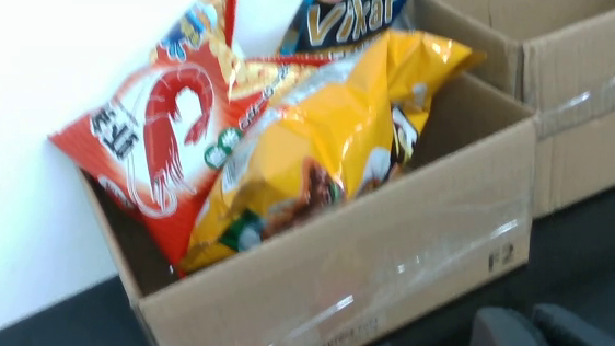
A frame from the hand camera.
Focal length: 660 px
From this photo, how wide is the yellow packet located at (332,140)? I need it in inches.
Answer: 3.1
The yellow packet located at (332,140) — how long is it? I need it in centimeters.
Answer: 22.8
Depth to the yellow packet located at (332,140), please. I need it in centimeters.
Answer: 41.1
